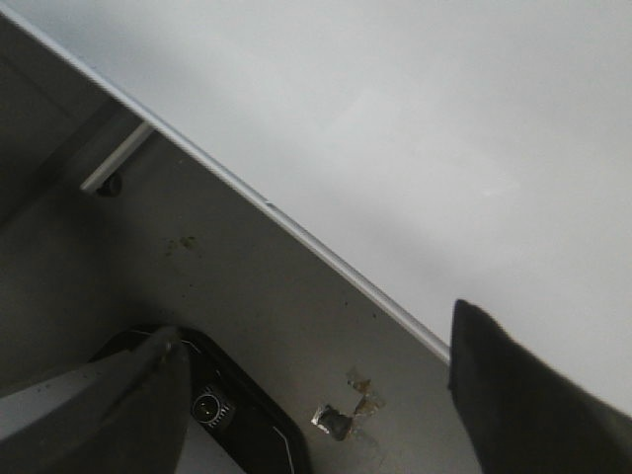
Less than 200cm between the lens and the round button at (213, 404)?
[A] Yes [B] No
[A] Yes
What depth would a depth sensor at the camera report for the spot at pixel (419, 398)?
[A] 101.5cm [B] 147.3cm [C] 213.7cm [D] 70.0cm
[A] 101.5cm
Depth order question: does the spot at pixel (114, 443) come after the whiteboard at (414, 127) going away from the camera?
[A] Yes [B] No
[B] No
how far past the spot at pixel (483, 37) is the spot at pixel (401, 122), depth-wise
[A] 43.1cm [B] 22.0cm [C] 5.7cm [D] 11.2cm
[C] 5.7cm
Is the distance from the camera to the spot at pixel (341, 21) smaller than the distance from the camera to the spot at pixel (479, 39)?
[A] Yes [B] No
[B] No
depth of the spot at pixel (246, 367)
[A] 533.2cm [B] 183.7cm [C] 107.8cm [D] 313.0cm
[C] 107.8cm
